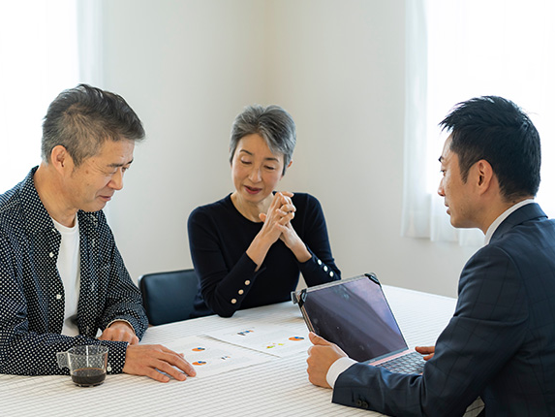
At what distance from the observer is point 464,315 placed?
3.90 ft

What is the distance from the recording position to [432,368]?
47.1 inches

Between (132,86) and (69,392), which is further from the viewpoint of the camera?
(132,86)

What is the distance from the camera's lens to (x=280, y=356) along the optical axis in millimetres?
1620

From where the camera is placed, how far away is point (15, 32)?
320cm

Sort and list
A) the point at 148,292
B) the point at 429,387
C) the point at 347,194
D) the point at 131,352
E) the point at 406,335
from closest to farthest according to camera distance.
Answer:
the point at 429,387 → the point at 131,352 → the point at 406,335 → the point at 148,292 → the point at 347,194

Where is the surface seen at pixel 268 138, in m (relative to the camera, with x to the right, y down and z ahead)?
(-0.03, -0.26, 2.30)

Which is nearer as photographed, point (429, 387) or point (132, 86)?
point (429, 387)

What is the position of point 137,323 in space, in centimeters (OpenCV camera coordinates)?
(-42, 34, 180)

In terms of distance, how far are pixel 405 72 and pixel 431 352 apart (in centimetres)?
219

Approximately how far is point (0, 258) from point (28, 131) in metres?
1.92

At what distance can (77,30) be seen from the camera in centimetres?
339

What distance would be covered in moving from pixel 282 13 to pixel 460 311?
3.48m

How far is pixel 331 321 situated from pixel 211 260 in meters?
0.77

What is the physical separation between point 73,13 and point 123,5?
1.20 ft

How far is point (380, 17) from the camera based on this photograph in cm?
360

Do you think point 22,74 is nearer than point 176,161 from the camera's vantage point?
Yes

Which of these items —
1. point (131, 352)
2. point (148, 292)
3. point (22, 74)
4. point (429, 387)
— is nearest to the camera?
point (429, 387)

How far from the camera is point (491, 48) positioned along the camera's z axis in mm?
3004

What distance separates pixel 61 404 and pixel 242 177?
124 centimetres

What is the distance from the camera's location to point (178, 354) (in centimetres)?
152

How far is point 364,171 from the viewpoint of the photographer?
12.4ft

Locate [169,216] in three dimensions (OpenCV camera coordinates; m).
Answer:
(-0.70, 0.05, 3.96)
